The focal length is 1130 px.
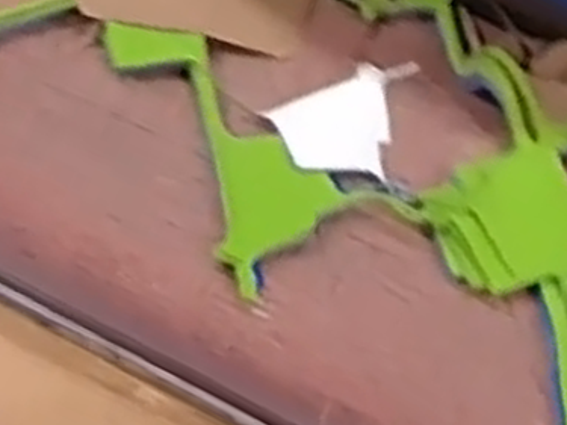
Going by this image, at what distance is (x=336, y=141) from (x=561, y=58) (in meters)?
0.138

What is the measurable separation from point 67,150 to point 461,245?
22.5 centimetres

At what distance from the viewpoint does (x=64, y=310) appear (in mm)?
615

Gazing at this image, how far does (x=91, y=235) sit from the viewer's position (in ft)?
2.033

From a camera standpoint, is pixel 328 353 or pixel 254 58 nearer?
pixel 328 353

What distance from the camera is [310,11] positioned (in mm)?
676

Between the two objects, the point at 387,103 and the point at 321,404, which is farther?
the point at 387,103

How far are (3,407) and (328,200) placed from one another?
21.0 centimetres

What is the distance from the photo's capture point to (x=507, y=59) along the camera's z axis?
0.630 metres

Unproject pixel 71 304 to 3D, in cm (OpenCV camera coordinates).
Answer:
(-11.5, 5.0, 61.3)

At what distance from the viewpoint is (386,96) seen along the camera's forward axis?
65.7 cm

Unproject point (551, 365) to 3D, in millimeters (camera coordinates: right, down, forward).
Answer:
(140, 80, 594)

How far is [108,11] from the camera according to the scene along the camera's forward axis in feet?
2.153

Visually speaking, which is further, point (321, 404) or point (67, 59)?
point (67, 59)

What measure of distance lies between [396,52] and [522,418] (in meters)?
0.224

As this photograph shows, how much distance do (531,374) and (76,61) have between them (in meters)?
0.310

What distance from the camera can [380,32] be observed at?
674mm

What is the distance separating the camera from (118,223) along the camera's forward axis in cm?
62.1

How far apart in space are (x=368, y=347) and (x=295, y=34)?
0.193m

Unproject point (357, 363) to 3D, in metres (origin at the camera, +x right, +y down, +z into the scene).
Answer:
(0.039, 0.080, 0.596)

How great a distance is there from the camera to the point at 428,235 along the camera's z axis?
0.621 m
